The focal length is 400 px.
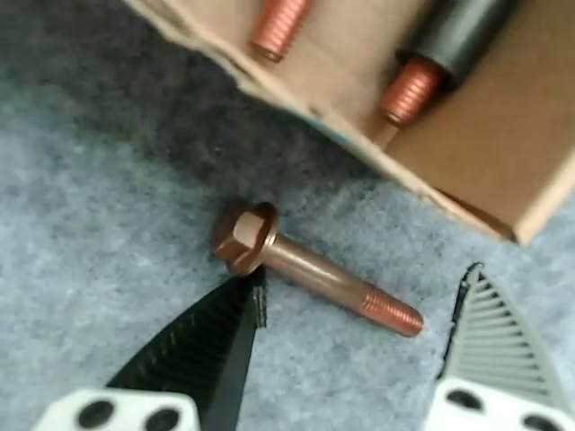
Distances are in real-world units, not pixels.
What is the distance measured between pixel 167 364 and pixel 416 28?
0.315 feet

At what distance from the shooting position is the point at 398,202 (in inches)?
4.81

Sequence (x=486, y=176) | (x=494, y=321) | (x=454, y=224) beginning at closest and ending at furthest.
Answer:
(x=486, y=176), (x=494, y=321), (x=454, y=224)

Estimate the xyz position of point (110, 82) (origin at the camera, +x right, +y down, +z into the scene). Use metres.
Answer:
(-0.041, -0.031, 0.095)

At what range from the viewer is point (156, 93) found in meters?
0.10

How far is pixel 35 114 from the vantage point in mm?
94

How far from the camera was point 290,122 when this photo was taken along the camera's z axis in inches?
4.24

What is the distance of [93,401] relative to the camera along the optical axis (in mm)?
75

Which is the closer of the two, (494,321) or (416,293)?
(494,321)

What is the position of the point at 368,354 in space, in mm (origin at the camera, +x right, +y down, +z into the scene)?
(28, 47, 137)

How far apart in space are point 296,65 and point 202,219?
47mm

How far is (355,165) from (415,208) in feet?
0.08

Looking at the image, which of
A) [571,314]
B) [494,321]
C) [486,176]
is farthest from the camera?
[571,314]

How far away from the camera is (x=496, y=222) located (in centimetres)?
7.4

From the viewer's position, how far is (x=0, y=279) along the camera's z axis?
0.338 feet

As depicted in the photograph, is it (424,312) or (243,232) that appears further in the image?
(424,312)

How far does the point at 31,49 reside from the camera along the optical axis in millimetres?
90

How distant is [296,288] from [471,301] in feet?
0.16

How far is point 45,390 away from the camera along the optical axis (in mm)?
115

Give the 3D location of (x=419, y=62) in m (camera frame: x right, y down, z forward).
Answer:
(0.031, -0.036, 0.097)

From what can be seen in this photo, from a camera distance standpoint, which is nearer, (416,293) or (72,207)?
(72,207)

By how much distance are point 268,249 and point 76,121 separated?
0.06m

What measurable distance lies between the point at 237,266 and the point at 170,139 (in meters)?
0.04
